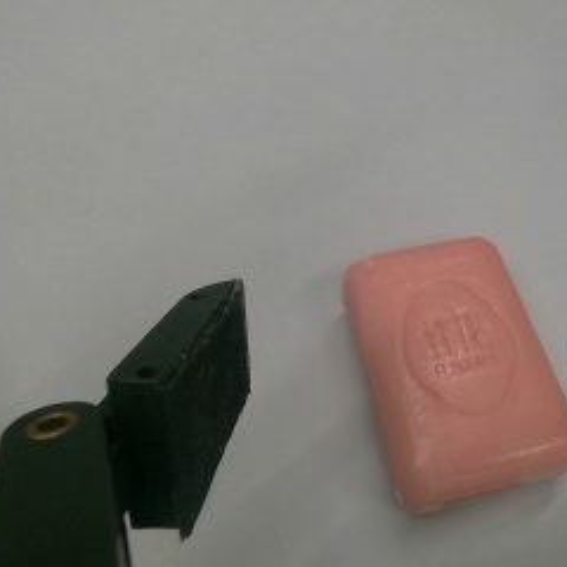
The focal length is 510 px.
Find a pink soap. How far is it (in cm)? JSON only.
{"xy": [478, 426], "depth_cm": 13.7}
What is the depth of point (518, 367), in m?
0.145
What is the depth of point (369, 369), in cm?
15.1
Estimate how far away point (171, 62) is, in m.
0.256
